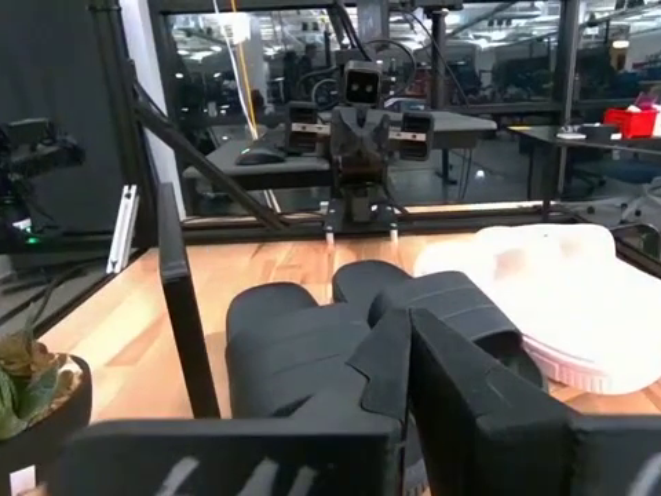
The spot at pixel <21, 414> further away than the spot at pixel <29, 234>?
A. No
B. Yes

A.

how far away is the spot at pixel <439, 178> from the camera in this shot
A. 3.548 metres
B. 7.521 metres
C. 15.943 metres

A.

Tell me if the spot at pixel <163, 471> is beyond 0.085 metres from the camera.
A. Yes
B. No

B.

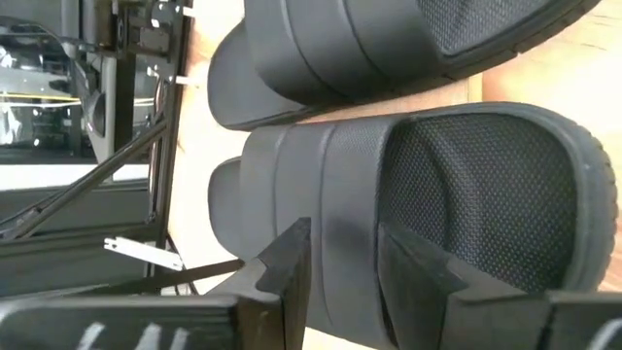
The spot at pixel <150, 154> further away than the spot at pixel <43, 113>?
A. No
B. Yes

A.

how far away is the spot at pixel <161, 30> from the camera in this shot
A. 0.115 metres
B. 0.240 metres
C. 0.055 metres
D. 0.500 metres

D.

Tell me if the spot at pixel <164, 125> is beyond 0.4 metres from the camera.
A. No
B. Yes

B.

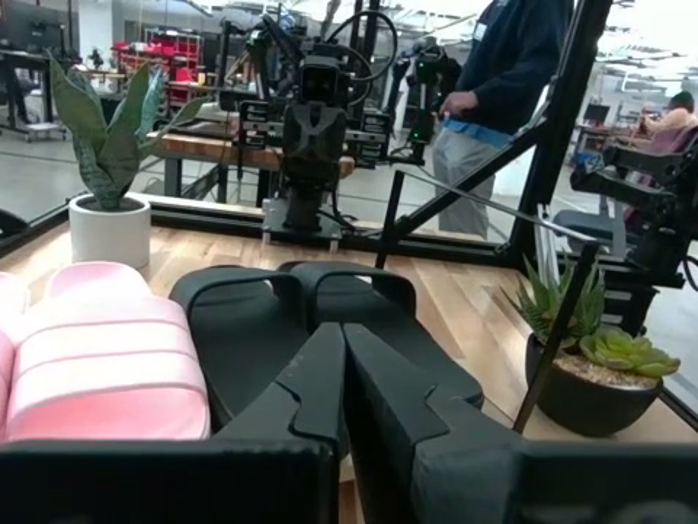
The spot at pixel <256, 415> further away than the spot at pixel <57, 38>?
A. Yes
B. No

B.

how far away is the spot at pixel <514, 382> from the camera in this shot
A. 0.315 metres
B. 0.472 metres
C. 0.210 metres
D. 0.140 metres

B.

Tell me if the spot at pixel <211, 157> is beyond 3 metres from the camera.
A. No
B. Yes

A.

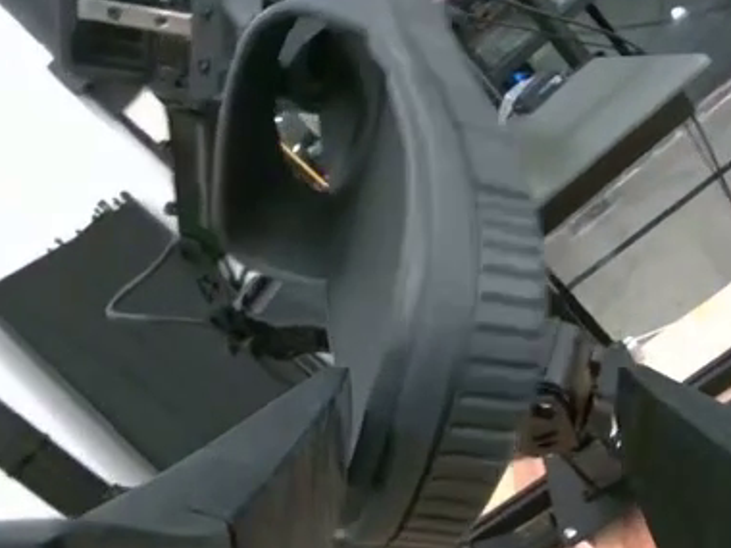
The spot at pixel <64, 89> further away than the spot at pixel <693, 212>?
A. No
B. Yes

B.

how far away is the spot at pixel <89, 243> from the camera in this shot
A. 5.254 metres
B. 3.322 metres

B.

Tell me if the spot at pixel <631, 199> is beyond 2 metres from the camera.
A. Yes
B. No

A.

